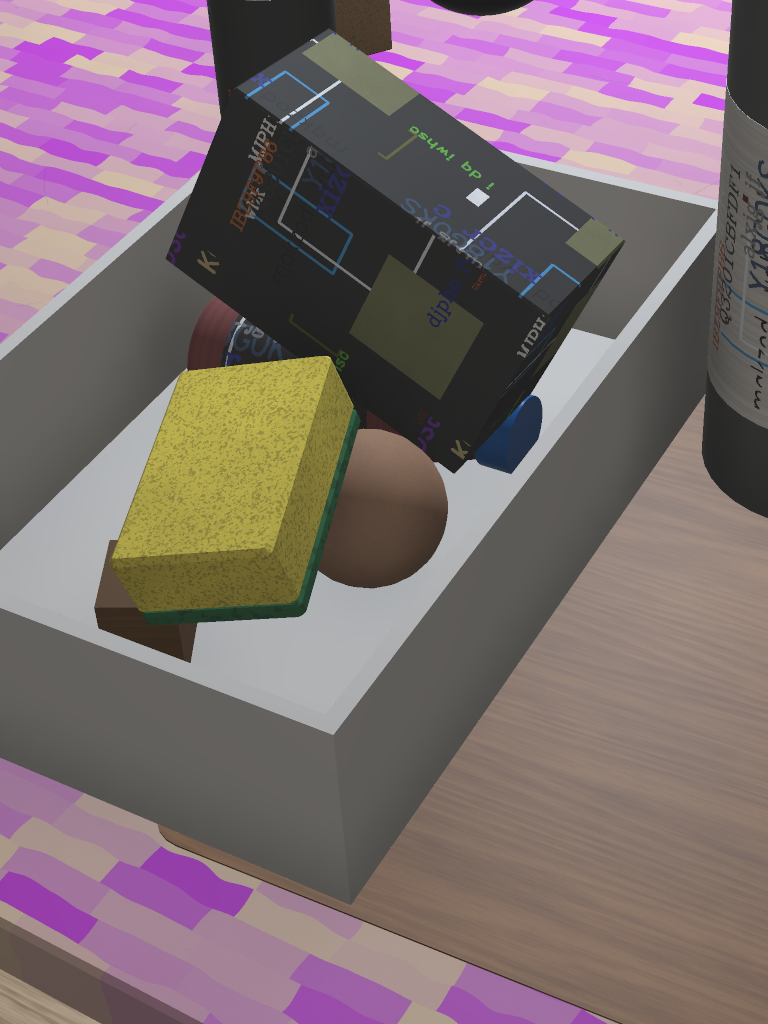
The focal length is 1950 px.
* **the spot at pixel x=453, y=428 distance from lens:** 25.8 inches
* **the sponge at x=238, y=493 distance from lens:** 24.1 inches
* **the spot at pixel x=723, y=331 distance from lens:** 26.8 inches
